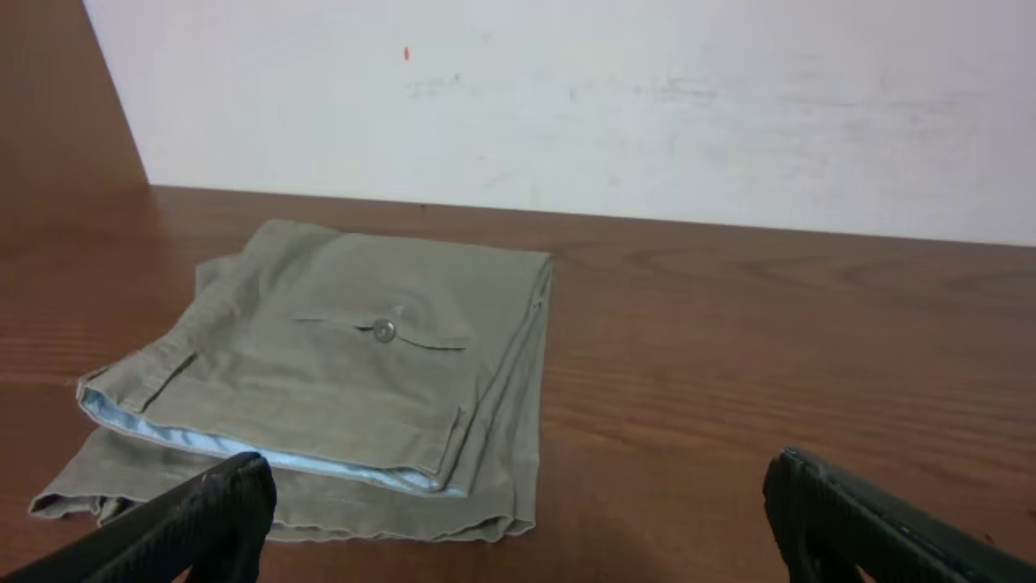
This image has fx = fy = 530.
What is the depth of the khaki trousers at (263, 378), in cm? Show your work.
Real span ≈ 25.5 cm
Edge pixels: (112, 364), (540, 406)
Span in the image = sqrt((540 - 112)^2 + (406 - 364)^2) = 430 px
Depth = focal length * real span / span in the image = 530 * 25.5 / 430 = 31.4 cm
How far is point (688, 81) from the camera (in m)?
0.519
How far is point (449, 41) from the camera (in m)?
0.519
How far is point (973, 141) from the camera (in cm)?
52.1
